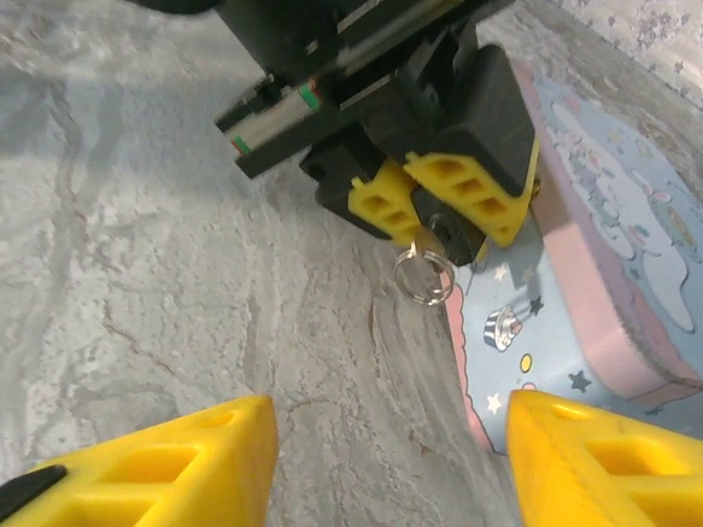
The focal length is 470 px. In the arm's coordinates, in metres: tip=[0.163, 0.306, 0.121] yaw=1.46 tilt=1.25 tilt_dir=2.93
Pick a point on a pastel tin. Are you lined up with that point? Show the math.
Pastel tin: pixel (603, 250)
Spot straight below the gripper: below the picture
Offset right in the picture ≈ 0.076 m
Offset up in the picture ≈ 0.067 m
Picture right, in the arm's axes = (cos(yaw), sin(yaw)) = (cos(1.46), sin(1.46)) = (0.111, 0.994)
Picture up, in the arm's axes = (-sin(yaw), cos(yaw)) = (-0.994, 0.111)
Move = offset right · picture right + offset up · picture up = 0.076 · (0.111, 0.994) + 0.067 · (-0.994, 0.111) = (-0.058, 0.083) m
Target = tip + move = (0.163, 0.306) + (-0.058, 0.083) = (0.105, 0.389) m
Distance to move = √((-0.058)² + 0.083²) = 0.101 m
Lined up (within 0.02 m)? 0.101 ≥ 0.02, so no
